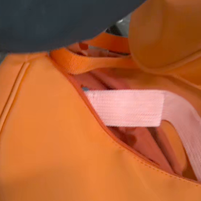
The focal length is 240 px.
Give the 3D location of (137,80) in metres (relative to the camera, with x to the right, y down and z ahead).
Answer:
(0.046, -0.022, 0.321)

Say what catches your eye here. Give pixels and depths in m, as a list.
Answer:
- pink strap (124,107): 0.288 m

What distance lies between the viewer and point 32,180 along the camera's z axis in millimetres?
191

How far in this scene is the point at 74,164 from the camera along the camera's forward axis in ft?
0.723

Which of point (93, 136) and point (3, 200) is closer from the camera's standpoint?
point (3, 200)

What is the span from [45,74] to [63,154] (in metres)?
0.084

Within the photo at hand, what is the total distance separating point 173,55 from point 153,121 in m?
0.083

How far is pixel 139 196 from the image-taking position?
238mm

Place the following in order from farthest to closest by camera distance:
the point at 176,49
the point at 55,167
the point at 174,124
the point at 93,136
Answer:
the point at 174,124
the point at 93,136
the point at 176,49
the point at 55,167

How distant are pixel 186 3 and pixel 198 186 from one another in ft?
0.545

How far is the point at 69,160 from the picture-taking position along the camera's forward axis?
0.220m

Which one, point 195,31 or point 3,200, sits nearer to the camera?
point 3,200

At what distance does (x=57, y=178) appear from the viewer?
0.203 meters

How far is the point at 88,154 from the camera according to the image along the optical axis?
0.779 feet

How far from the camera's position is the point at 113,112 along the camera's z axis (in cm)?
28.7

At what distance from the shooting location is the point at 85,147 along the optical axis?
239mm

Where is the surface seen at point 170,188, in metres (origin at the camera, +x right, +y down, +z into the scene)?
(0.073, 0.087, 0.253)

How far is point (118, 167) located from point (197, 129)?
0.142 m
